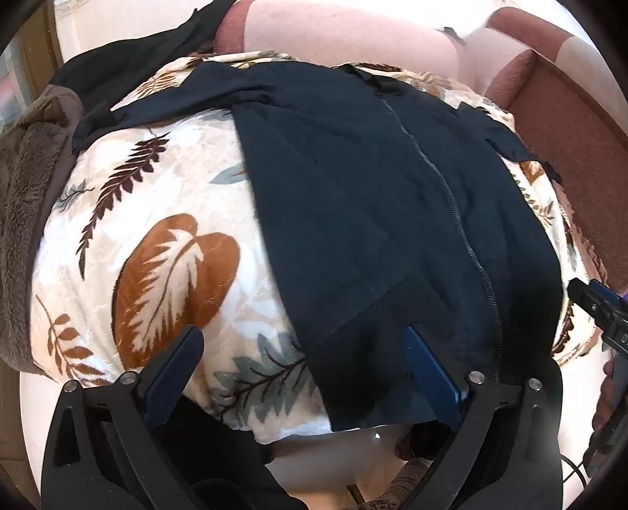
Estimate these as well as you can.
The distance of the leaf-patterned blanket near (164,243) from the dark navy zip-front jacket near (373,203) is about 18.8 cm.
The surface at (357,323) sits 13.9 cm from the camera.
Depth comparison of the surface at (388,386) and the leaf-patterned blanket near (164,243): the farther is the leaf-patterned blanket near (164,243).
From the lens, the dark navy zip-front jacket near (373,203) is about 20.9 cm away.
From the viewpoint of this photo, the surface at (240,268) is 18.3 cm away.
